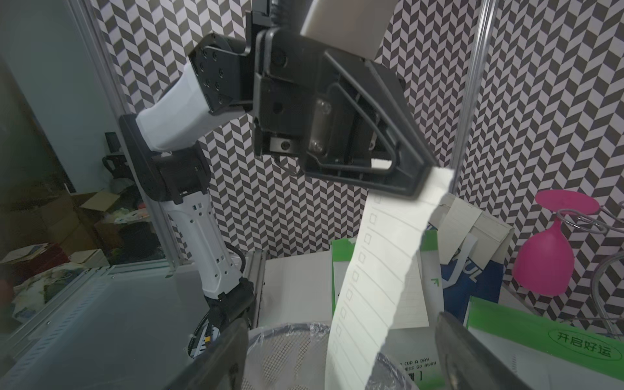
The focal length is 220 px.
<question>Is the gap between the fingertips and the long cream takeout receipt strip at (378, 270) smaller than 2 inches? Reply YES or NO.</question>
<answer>YES</answer>
